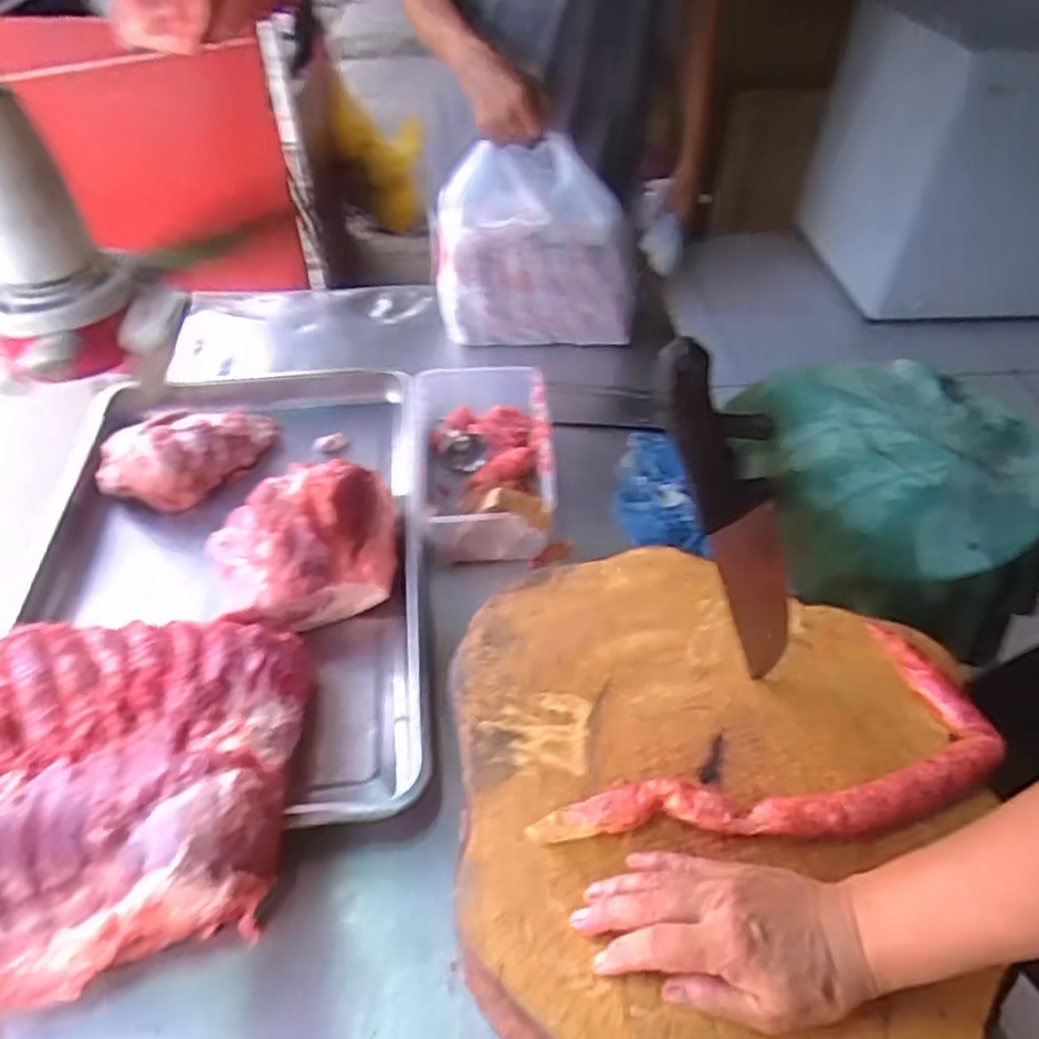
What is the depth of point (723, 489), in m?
0.496
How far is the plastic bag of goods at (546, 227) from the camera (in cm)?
109.1
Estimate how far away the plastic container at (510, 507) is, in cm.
87.2
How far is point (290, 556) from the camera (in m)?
0.730
